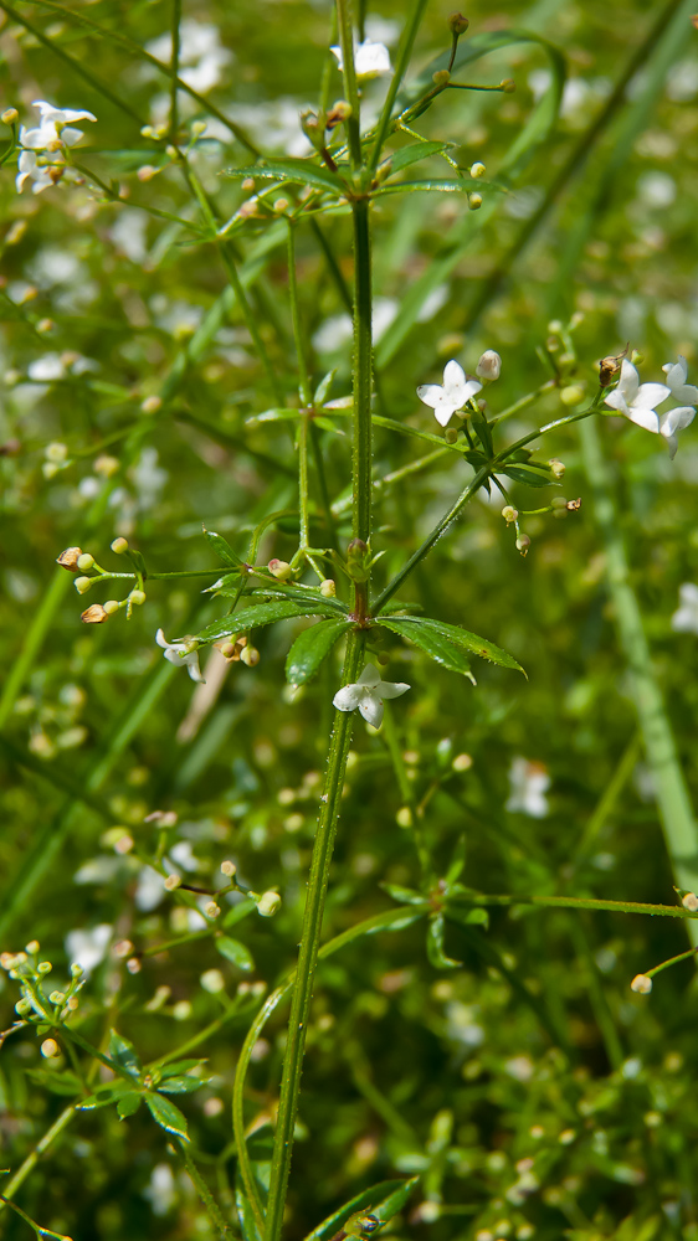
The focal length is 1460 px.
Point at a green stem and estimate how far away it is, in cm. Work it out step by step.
Pixel: (362, 372)
Endpoints: (362, 199), (364, 541)
Apparent size = √((364 - 362)² + (541 - 199)²) = 342 px
True size ≈ 2.0 cm
Distance = focal length · true size / apparent size = 1460 · 2.0 / 342 = 8.5 cm
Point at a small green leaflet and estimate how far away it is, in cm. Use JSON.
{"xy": [261, 618], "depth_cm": 8.1}
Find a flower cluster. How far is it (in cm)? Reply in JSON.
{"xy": [655, 396], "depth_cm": 8.8}
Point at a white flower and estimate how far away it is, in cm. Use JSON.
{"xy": [368, 695], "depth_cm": 8.7}
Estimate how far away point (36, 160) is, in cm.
10.0
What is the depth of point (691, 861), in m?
0.118
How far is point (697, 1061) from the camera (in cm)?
12.6
